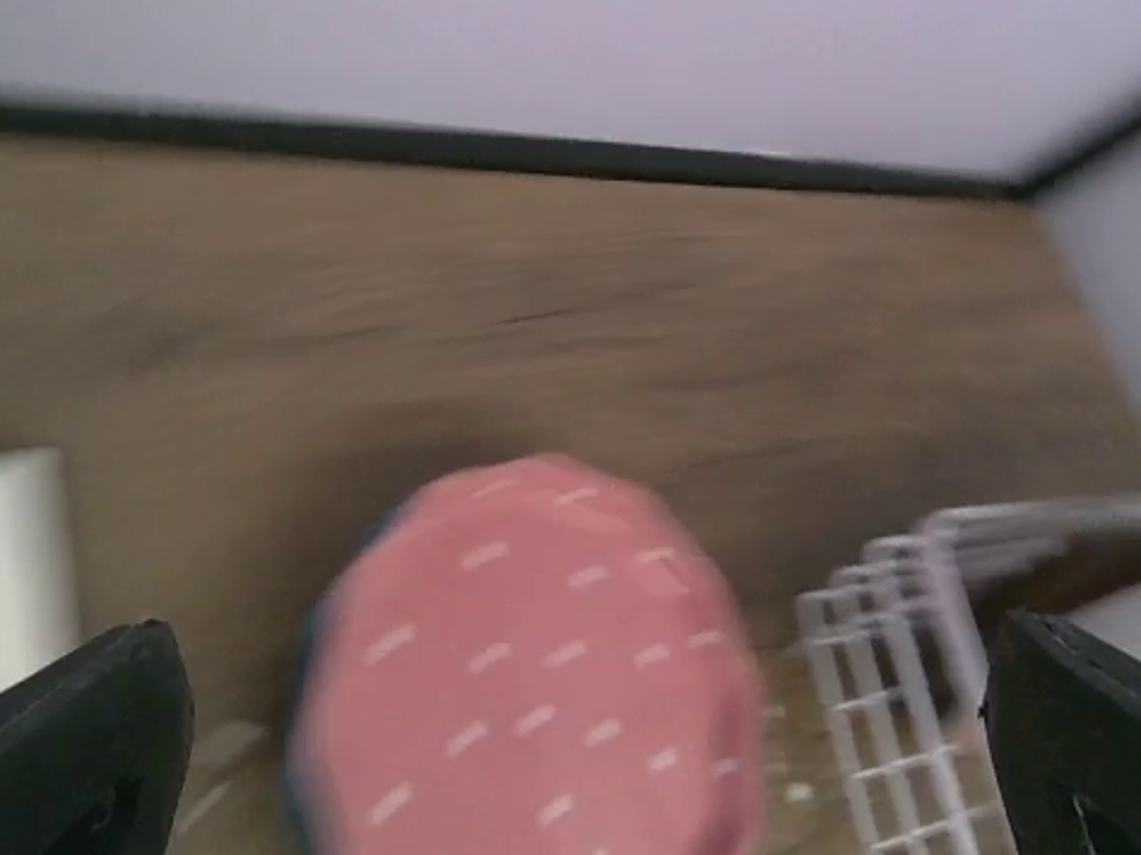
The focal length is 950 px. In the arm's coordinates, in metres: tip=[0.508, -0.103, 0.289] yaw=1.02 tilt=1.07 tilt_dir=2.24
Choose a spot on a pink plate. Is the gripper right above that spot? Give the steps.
Pink plate: pixel (528, 728)
Spot straight below the gripper: (137, 826)
Offset right in the image: about 0.125 m
Offset up in the image: about 0.035 m
Image right, in the arm's axes = (cos(yaw), sin(yaw)) = (cos(1.02), sin(1.02)) = (0.523, 0.852)
Image up, in the arm's axes = (-sin(yaw), cos(yaw)) = (-0.852, 0.523)
Move = offset right * image right + offset up * image up = 0.125 * (0.523, 0.852) + 0.035 * (-0.852, 0.523) = (0.036, 0.125) m
Goal = tip + move = (0.508, -0.103) + (0.036, 0.125) = (0.544, 0.022) m
Length of the move = sqrt(0.036^2 + 0.125^2) = 0.130 m
Lined up (within 0.02 m)? 0.130 >= 0.02, so no
